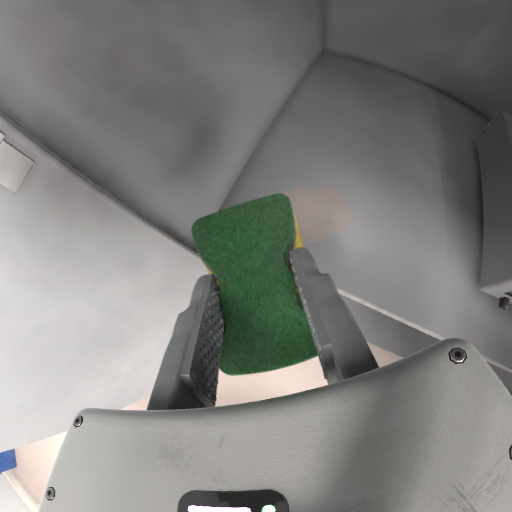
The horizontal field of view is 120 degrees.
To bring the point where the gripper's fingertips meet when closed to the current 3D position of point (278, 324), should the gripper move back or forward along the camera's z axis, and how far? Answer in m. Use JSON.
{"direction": "back", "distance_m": 0.025}

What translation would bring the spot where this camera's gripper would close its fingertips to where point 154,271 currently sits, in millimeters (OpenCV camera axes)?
(-85, 5, 47)

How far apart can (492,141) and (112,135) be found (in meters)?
0.426

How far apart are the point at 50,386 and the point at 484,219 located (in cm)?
49.7

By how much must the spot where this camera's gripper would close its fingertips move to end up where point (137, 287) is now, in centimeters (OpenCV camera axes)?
(-9.7, 1.8, 3.7)

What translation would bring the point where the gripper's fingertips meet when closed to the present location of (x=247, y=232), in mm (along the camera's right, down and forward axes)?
(-5, -21, -7)

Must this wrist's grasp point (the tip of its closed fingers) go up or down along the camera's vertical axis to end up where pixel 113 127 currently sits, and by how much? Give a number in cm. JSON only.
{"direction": "up", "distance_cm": 8.3}

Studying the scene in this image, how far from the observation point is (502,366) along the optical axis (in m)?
0.179

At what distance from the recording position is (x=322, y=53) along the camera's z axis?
13.25 inches

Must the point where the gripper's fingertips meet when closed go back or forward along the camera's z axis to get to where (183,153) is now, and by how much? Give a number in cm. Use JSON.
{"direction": "forward", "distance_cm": 3.7}

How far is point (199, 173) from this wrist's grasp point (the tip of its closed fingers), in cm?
12.3

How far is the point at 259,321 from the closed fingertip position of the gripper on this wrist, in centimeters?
3.5

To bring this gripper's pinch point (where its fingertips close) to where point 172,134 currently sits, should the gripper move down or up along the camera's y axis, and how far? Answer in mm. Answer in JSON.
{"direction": "up", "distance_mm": 99}

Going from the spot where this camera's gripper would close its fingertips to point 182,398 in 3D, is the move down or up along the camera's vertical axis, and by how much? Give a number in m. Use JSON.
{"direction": "down", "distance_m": 0.038}

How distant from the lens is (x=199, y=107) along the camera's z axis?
0.170 meters

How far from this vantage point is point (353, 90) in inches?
11.89

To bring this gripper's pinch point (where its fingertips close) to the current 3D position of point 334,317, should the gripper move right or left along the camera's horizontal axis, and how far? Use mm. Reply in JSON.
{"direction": "right", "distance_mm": 26}

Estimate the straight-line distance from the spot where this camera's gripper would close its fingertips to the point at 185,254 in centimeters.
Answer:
10.0

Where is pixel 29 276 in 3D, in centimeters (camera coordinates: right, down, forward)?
(-11.9, 1.1, 8.8)

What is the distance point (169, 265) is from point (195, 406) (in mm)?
154
